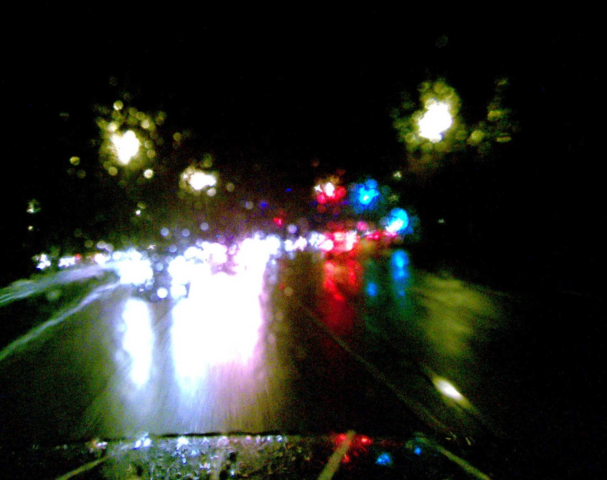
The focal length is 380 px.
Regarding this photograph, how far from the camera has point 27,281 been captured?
16939mm

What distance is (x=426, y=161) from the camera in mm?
30036

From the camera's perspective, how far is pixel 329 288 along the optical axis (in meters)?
11.9

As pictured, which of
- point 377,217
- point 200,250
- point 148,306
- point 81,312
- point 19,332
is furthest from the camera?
point 377,217

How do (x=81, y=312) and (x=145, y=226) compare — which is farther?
(x=145, y=226)

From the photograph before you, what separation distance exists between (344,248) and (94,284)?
16167 millimetres

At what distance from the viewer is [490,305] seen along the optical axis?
903 centimetres

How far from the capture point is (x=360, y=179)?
41143 mm

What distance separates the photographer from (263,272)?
17.5 meters

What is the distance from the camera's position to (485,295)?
1043cm

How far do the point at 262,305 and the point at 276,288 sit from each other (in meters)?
2.82

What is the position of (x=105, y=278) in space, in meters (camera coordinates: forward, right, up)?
(16.14, -9.11, -1.78)

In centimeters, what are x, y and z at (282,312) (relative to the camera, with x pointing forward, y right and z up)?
(833, -45, -159)

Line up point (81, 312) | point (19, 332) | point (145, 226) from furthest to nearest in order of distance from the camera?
1. point (145, 226)
2. point (81, 312)
3. point (19, 332)

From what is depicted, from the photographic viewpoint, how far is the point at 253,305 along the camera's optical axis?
9.07m

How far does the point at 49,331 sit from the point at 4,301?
3.51ft

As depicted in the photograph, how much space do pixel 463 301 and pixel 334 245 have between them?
1603cm

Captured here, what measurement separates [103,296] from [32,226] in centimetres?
4496

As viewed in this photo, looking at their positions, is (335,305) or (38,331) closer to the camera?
(38,331)

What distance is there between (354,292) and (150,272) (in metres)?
5.90

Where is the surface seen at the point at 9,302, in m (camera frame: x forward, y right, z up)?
(5.85, -5.20, -1.11)

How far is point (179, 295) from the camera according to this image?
35.3 ft

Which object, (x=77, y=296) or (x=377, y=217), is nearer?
(x=77, y=296)
